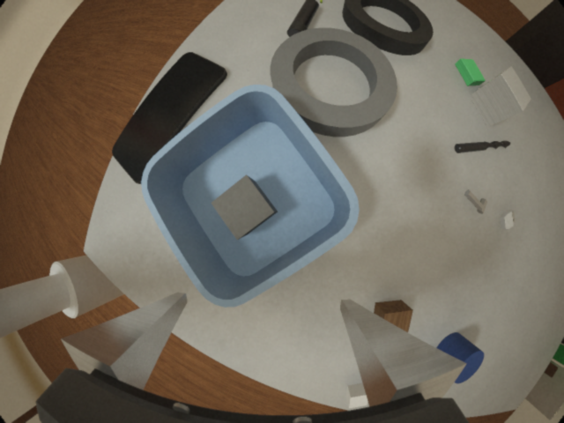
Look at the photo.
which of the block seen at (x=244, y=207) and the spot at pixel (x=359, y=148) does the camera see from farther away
The spot at pixel (x=359, y=148)
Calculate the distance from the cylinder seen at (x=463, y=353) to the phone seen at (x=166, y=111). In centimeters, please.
40.0 centimeters
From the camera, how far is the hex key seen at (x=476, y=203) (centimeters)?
16.4 centimeters
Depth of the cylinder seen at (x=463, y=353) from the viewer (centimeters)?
13.3 centimeters
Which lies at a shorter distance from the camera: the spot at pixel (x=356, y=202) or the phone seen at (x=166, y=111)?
The spot at pixel (x=356, y=202)
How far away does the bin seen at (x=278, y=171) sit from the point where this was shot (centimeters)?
18.1 centimeters
